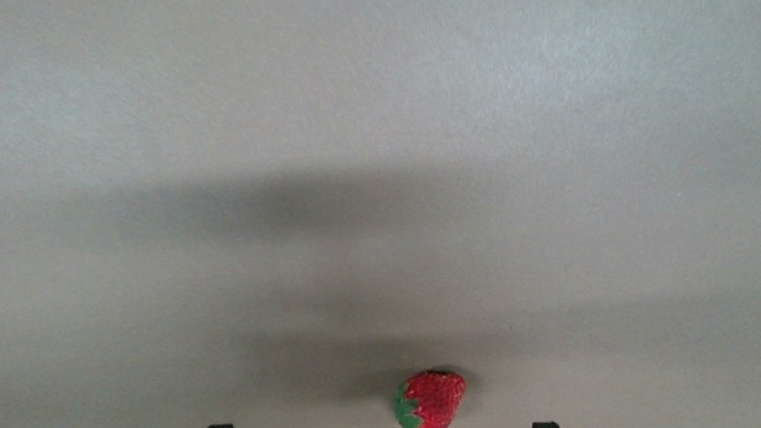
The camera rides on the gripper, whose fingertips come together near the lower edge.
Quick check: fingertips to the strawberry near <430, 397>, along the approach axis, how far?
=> Approx. 2.9 in.
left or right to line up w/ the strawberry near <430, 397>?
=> I'm going with right.
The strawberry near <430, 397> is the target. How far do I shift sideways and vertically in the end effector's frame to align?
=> Move the gripper 0.7 in right and 0.9 in down.
